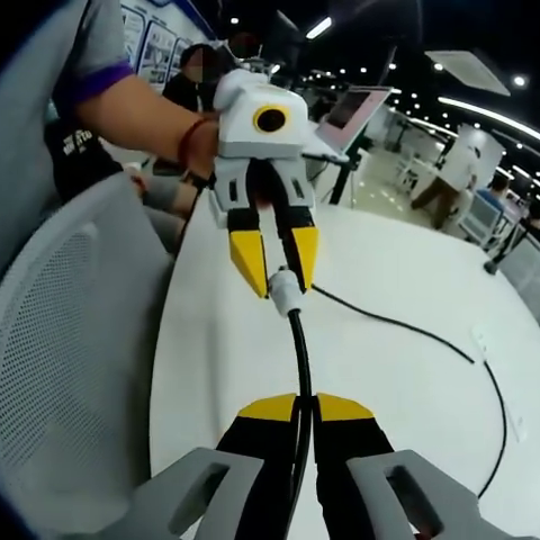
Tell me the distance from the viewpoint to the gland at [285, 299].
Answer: 149 mm
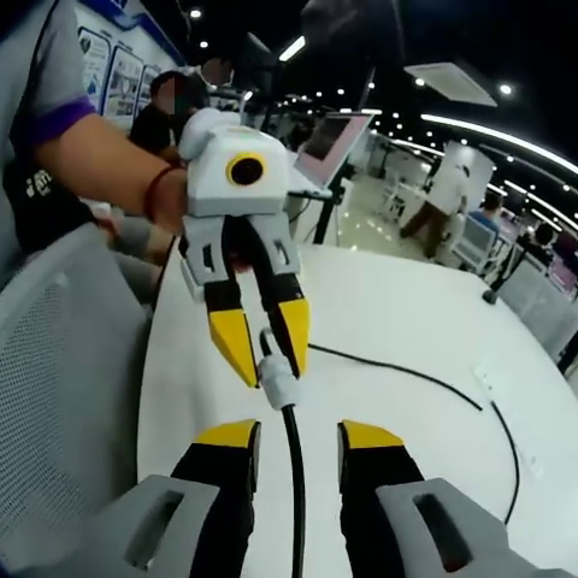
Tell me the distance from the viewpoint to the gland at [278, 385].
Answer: 139 mm
